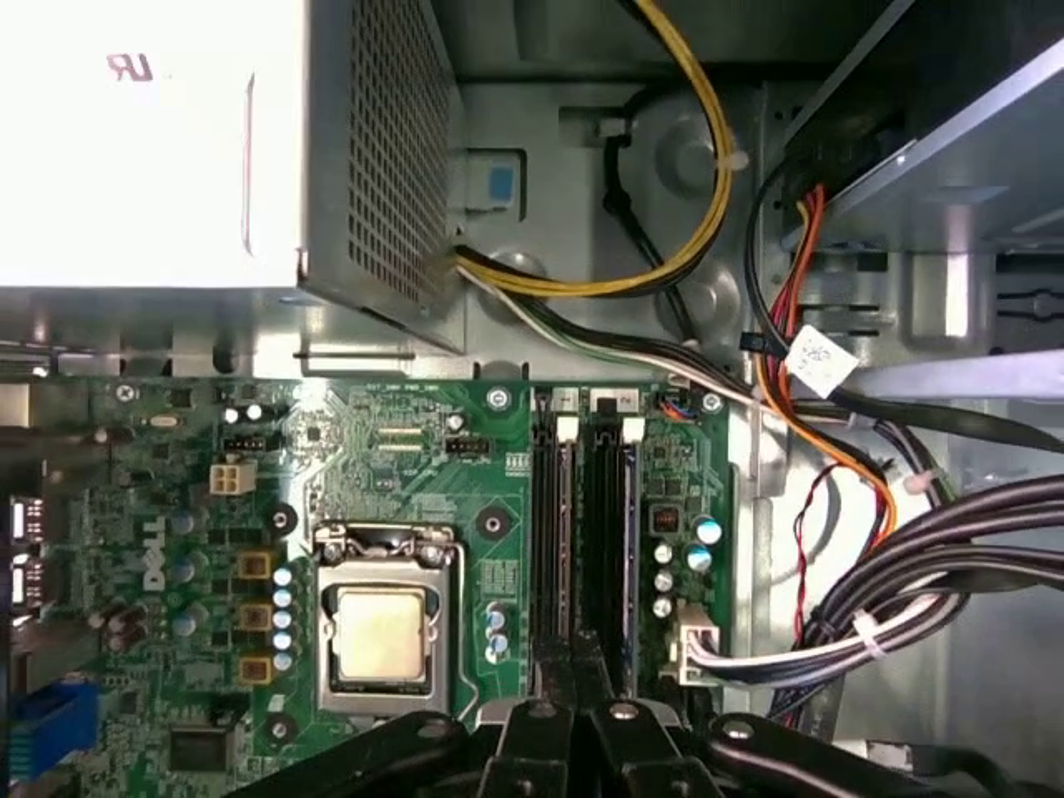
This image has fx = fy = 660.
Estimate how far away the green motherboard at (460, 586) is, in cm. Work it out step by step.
Actual span: about 23.4 cm
Endpoints: (68, 586), (730, 586)
Apparent span = 730 - 68 = 662 px
Distance from the camera = focal length * actual span / apparent span = 660 * 23.4 / 662 = 23.3 cm
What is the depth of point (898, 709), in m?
0.24
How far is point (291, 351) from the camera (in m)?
0.23
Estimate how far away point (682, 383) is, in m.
0.22
